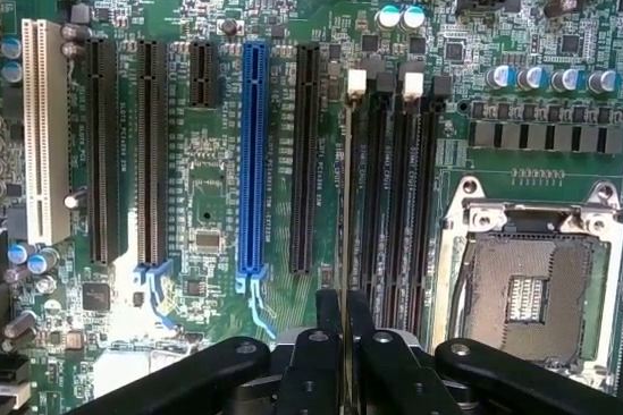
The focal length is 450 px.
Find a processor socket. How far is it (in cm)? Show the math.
Pixel: (525, 281)
Endpoints: (437, 267), (618, 285)
Span in the image = √((618 - 437)² + (285 - 267)²) = 182 px
Physical span ≈ 7.8 cm
Distance = focal length · physical span / span in the image = 450 · 7.8 / 182 = 19.3 cm
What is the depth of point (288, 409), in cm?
7.6
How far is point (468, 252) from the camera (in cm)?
18.4
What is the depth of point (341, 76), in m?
0.178
